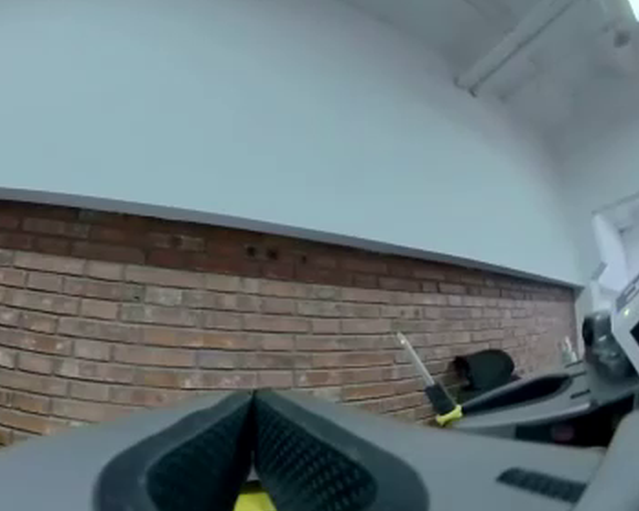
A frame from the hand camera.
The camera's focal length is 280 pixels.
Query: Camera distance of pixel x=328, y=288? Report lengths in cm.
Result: The distance between the lens and pixel x=328, y=288 is 96.8 centimetres.
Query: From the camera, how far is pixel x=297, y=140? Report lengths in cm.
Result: Pixel x=297, y=140 has a depth from the camera of 91.1 centimetres.
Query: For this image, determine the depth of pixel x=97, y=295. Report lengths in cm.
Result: Pixel x=97, y=295 has a depth from the camera of 59.7 centimetres.
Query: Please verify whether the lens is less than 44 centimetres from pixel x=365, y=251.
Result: No.
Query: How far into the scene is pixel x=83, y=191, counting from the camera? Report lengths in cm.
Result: Pixel x=83, y=191 sits 52.6 centimetres from the camera.
